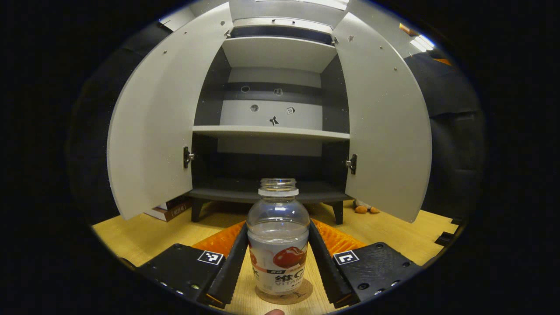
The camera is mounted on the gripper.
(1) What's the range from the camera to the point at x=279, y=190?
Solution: Maybe 12.0 centimetres.
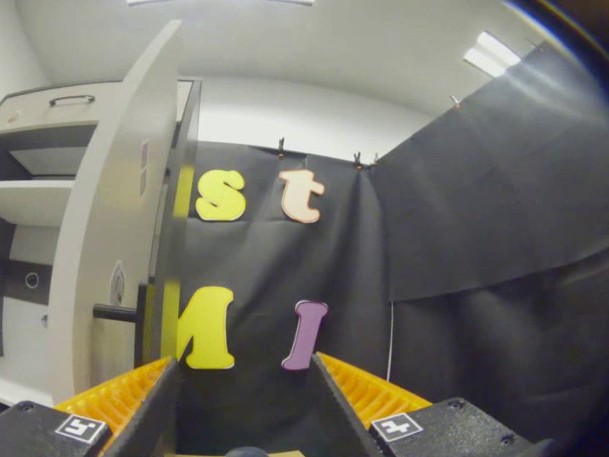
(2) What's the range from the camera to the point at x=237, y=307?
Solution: Maybe 83.8 centimetres.
